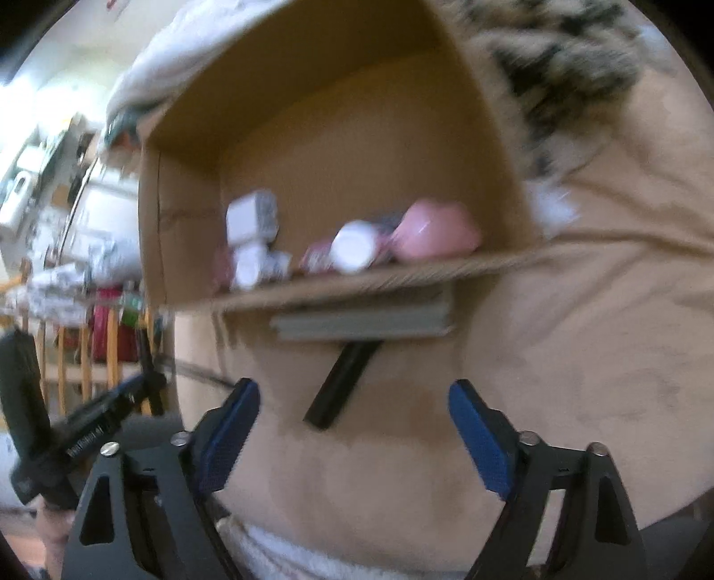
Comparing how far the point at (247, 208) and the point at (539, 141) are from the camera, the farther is the point at (247, 208).
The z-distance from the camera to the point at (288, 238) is 0.227 m.
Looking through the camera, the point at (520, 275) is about 0.139 m away.
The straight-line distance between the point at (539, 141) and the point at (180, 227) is 0.313 m.
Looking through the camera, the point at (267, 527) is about 0.213 m away.
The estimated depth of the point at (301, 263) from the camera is 0.216 m.
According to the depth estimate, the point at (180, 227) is 0.228 m from the camera.
